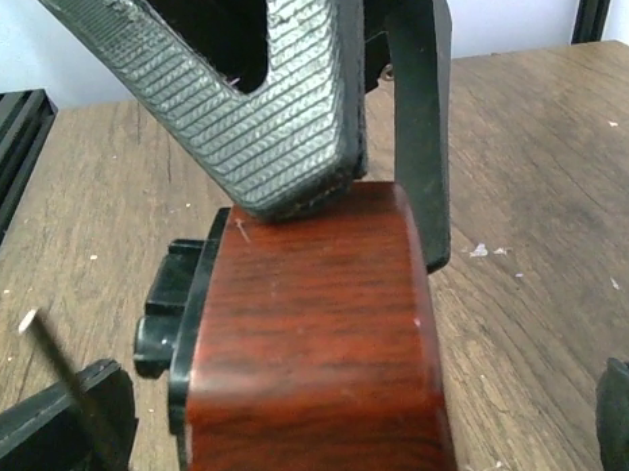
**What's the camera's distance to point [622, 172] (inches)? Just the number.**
16.5

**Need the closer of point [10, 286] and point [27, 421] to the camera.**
point [27, 421]

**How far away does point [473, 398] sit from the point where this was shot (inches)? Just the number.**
10.6

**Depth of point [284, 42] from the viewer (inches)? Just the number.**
2.6

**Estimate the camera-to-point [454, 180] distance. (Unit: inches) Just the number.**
16.8

